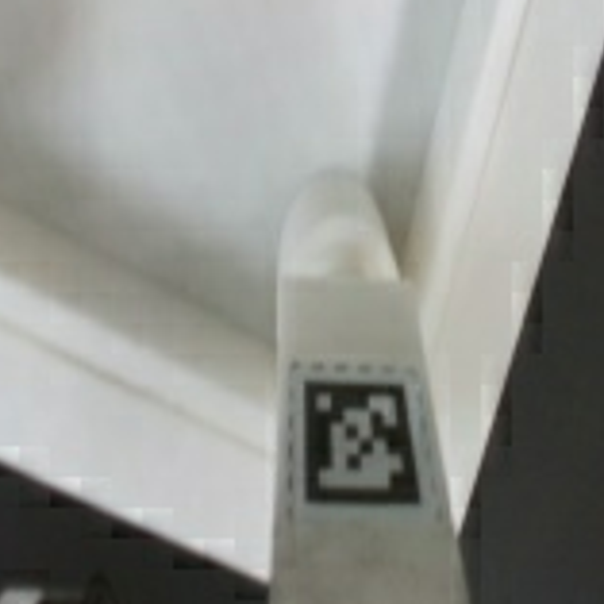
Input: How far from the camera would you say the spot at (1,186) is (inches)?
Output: 6.9in
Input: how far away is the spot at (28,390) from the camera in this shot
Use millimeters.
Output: 159mm
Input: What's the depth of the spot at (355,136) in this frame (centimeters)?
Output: 17.6cm
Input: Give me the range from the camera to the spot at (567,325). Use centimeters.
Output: 19.3cm
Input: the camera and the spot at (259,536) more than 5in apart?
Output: Yep
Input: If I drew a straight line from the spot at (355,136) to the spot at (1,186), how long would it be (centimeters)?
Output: 9.9cm
